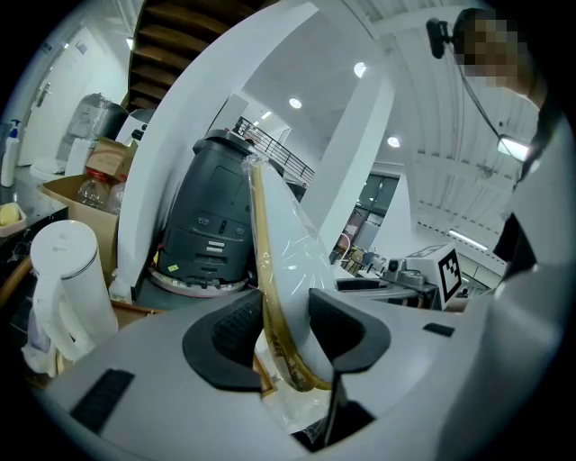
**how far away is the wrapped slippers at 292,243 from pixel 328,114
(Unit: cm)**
597.5 cm.

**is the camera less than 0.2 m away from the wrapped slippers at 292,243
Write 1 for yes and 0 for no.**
1

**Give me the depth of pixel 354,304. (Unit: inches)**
3.0 in.

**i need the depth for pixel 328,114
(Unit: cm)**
409.6 cm.

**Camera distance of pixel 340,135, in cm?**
74.5 cm.

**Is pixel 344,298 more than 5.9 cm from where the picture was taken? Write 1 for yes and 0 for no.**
1

